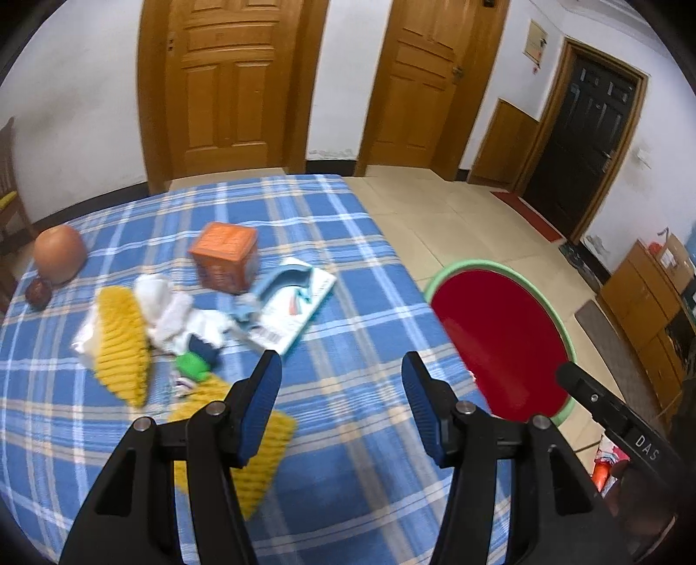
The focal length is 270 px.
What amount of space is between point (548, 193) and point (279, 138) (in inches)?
100.52

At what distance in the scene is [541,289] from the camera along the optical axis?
1.269 meters

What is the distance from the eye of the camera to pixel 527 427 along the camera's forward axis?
62 mm

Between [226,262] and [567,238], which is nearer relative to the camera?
[226,262]

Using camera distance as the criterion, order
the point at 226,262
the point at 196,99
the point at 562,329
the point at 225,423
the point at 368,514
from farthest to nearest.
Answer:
the point at 196,99
the point at 562,329
the point at 226,262
the point at 368,514
the point at 225,423

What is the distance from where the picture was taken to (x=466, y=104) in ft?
5.262

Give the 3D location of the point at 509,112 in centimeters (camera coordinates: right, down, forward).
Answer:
(143.7, -153.1, 163.1)

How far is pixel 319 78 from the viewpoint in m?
1.129

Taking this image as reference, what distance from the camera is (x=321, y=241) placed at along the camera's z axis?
290mm

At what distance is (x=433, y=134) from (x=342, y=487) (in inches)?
94.23

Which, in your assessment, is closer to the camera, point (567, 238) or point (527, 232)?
point (527, 232)

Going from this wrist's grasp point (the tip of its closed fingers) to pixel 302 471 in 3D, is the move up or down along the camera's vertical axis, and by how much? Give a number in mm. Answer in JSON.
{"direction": "down", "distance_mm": 82}

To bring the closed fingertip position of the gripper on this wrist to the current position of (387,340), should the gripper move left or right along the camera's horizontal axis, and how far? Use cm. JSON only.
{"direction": "right", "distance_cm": 3.6}

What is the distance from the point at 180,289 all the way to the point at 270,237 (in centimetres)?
11.3

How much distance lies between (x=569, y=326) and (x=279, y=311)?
1.589 metres

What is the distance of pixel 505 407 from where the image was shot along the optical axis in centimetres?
36.4

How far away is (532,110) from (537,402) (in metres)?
2.804

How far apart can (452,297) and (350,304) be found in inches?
7.33

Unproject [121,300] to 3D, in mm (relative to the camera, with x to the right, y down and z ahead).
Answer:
(-154, 9, 136)

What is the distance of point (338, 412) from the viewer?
0.172 meters

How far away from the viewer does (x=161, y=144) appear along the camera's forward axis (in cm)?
114.7

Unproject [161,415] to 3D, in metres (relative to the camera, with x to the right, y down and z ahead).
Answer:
(-0.130, 0.091, 0.140)

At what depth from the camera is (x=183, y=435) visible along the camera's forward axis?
0.063 m

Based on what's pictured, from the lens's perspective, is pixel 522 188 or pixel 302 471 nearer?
pixel 302 471

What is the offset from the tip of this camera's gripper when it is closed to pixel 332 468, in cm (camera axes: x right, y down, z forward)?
(-0.8, 8.2, 1.3)

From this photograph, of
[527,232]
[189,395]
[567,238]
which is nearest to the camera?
[189,395]

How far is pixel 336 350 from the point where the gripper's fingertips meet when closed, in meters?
0.076
